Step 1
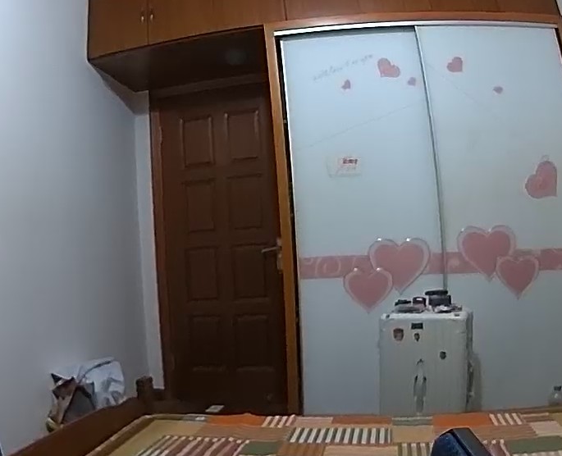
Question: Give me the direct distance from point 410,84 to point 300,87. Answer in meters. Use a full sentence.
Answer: Measured in 3D, the distance from point 410,84 to point 300,87 is 0.53 m.

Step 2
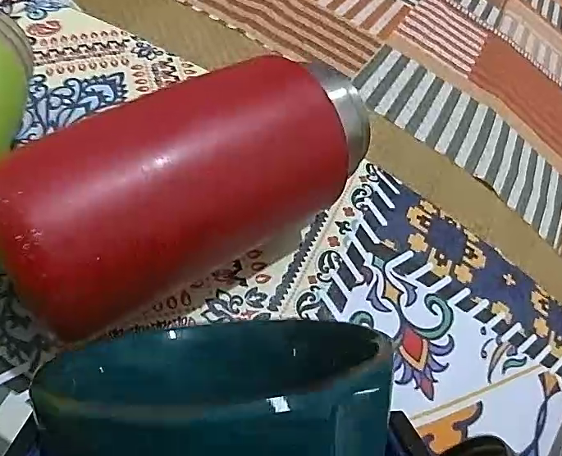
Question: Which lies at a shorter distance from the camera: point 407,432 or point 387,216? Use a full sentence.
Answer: Weighing point 407,432 against point 387,216 for camera distance, the nearer is point 407,432.

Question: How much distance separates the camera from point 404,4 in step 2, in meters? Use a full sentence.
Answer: From the lens, point 404,4 in step 2 is about 0.65 m away.

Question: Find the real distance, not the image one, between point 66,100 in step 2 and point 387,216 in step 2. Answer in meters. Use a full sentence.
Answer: The Euclidean distance from point 66,100 in step 2 to point 387,216 in step 2 measures 0.15 m.

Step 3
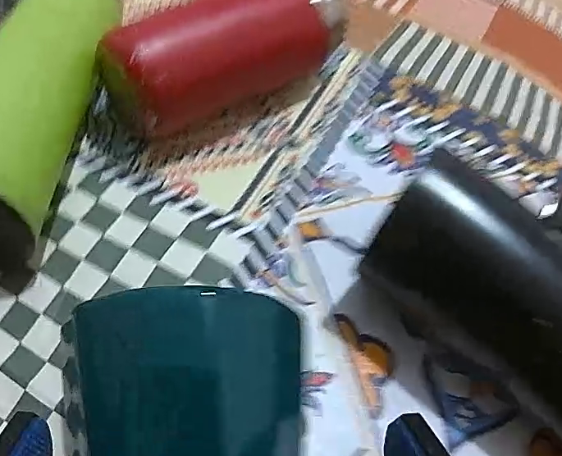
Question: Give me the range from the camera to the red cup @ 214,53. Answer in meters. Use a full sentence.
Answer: The estimated depth of the red cup @ 214,53 from the camera is 0.22 m.

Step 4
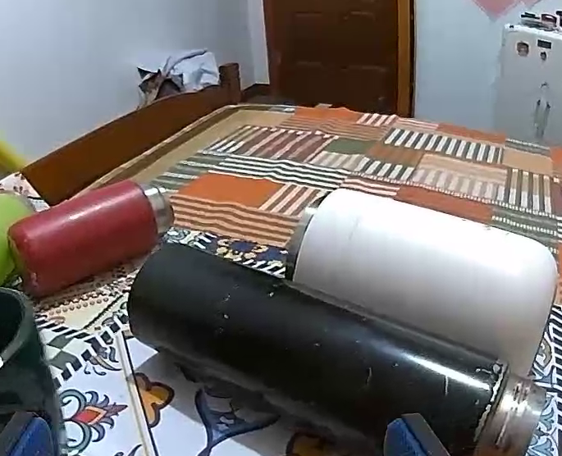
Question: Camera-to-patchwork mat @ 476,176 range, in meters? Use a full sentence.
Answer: The camera is separated from the patchwork mat @ 476,176 by 1.00 m.

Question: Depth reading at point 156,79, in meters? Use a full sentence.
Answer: Along the camera's viewing axis, point 156,79 is 1.97 m out.

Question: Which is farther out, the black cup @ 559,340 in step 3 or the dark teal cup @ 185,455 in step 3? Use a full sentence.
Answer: Of the two, the black cup @ 559,340 in step 3 and the dark teal cup @ 185,455 in step 3, the farther is the black cup.

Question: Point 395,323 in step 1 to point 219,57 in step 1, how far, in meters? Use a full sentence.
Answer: Point 219,57 in step 1 lies at a distance from point 395,323 in step 1 of about 1.76 m.

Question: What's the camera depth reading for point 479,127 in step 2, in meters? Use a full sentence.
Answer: Point 479,127 in step 2 appears at a camera distance of 0.55 m.

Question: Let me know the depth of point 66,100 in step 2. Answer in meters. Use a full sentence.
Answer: The distance from the camera to point 66,100 in step 2 is 0.21 m.

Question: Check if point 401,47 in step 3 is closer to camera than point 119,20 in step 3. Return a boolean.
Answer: False

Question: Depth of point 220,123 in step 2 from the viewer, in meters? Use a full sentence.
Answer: Point 220,123 in step 2 is at a depth of 0.14 m.

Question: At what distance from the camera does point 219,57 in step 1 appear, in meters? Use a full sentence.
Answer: Point 219,57 in step 1 appears at a camera distance of 2.77 m.

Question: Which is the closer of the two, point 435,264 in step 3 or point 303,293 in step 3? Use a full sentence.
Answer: Weighing point 435,264 in step 3 against point 303,293 in step 3 for camera distance, the nearer is point 435,264 in step 3.

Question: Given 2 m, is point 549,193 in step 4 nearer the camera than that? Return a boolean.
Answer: True

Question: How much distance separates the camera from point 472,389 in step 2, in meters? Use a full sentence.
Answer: Measured from the camera, point 472,389 in step 2 is 0.18 m away.

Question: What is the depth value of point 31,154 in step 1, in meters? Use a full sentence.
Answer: Point 31,154 in step 1 sits 2.02 m from the camera.

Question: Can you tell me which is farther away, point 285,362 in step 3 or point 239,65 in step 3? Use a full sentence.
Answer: For point 285,362 in step 3 versus point 239,65 in step 3, the deeper object is point 239,65 in step 3.

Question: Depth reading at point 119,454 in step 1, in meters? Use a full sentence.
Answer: From the lens, point 119,454 in step 1 is about 1.19 m away.

